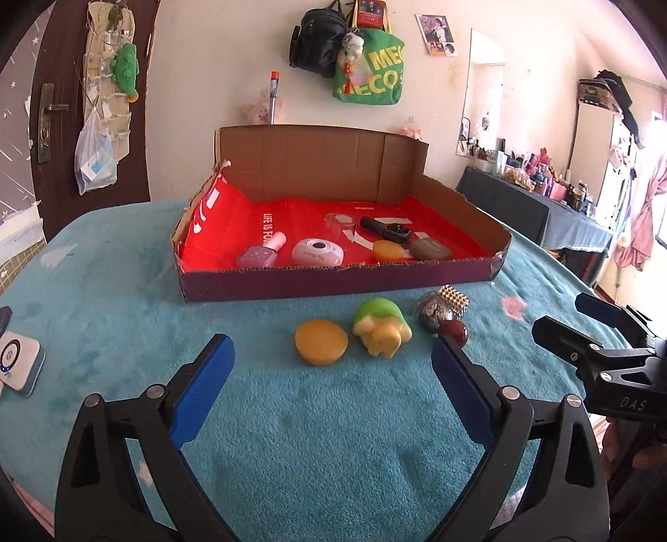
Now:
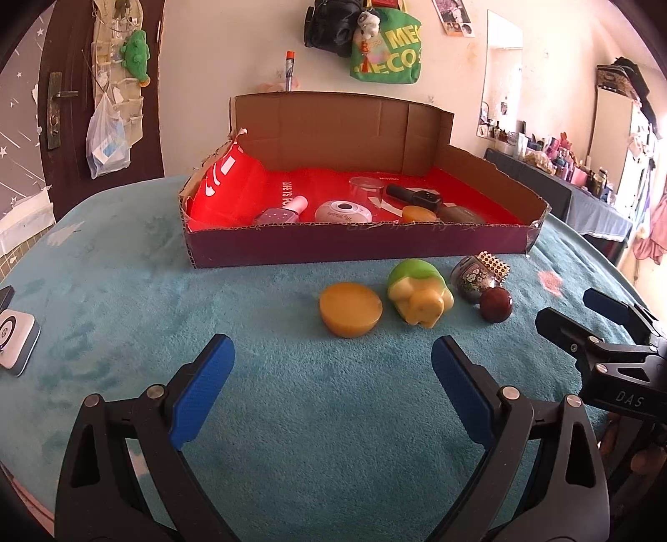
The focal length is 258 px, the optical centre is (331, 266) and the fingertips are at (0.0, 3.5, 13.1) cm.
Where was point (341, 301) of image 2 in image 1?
[313, 336]
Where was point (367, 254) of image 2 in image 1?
[338, 290]
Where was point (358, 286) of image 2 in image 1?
[328, 322]
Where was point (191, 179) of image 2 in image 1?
[181, 222]
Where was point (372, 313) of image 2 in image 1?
[339, 345]
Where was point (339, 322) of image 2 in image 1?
[312, 353]
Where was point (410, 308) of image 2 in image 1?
[372, 341]
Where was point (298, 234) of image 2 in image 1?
[276, 276]
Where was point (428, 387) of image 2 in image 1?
[386, 407]
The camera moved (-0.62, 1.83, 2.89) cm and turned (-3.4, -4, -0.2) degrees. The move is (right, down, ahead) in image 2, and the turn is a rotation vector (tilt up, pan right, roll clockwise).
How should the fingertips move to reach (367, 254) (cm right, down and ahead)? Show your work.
In image 1: (338, 290)
Lens distortion: small
Without the rotation = (338, 290) rotated by (3.4, 4, 0.2) degrees = (356, 275)
Parallax in y = 275 - 254 = 21 px
Pixels from centre = 275 - 266 = 9 px
Depth = (focal length * move down - pixels from centre * move ahead) / parallax = (258 * 1.83 - 9 * 2.89) / 21 = (472.14 - 26.01) / 21 = 446.13 / 21 = 21.2 cm
Right of the camera = (x - centre x) * depth / focal length = (367 - 331) * 21.2 / 258 = 3.0 cm
Down from the camera = (y - centre y) * depth / focal length = (254 - 266) * 21.2 / 258 = -1.0 cm
From the fingertips = (right, down, depth) - fingertips = (3.0, -1.0, 21.2) - (0.0, 3.5, 13.1) = (3.0, -4.5, 8.1) cm
Between the fingers? no
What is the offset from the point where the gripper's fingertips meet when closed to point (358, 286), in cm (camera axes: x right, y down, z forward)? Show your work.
In image 1: (328, 322)
Lens distortion: too large to triangulate
Estimated depth: about 16.2 cm
Right of the camera = (x - centre x) * depth / focal length = (358 - 331) * 16.2 / 258 = 1.7 cm
Down from the camera = (y - centre y) * depth / focal length = (286 - 266) * 16.2 / 258 = 1.3 cm
From the fingertips = (right, down, depth) - fingertips = (1.7, 1.3, 16.2) - (0.0, 3.5, 13.1) = (1.7, -2.2, 3.1) cm
Between the fingers? no
